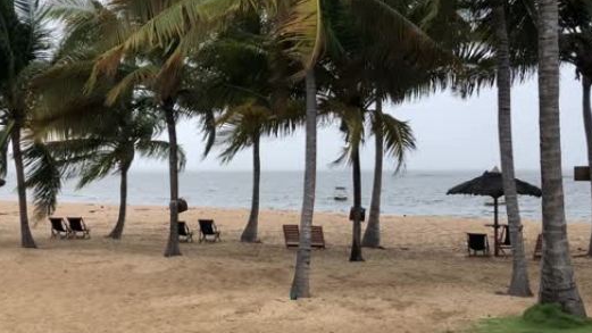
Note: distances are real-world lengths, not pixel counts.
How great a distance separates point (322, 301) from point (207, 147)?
792 cm

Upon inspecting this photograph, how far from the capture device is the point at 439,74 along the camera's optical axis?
42.3ft

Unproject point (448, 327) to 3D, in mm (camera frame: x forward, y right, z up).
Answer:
(7519, 1627, -1725)

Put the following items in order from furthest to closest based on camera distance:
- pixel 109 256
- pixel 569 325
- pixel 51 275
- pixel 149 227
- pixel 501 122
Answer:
pixel 149 227 > pixel 109 256 > pixel 51 275 > pixel 501 122 > pixel 569 325

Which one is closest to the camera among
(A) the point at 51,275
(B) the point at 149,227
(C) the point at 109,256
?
(A) the point at 51,275

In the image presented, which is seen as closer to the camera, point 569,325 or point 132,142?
point 569,325

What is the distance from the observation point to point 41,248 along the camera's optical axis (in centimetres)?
1619

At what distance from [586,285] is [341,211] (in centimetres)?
3212

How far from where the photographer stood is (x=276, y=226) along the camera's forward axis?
88.0ft

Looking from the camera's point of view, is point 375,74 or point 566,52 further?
point 566,52

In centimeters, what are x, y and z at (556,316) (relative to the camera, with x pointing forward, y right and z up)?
(733, 270, -156)

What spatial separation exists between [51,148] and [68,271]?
6.49m

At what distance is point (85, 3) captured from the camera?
14.5 metres

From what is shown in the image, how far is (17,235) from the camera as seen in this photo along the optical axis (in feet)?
65.9

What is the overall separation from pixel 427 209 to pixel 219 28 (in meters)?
39.2

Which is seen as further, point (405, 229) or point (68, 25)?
point (405, 229)

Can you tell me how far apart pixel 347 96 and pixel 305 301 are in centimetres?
484

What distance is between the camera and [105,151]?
61.3ft

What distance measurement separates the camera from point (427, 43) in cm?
969

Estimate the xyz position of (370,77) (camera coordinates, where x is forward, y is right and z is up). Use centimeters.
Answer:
(1237, 133, 158)

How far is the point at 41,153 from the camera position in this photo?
17.0 meters

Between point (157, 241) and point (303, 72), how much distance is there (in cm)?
1139

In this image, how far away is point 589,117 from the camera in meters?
16.0
